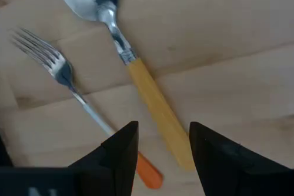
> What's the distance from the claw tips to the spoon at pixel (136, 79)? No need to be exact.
About 5 cm straight-line.
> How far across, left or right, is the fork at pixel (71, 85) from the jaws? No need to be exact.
Just about 8 cm left.
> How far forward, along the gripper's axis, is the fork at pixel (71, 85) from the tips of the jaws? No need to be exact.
6 cm.
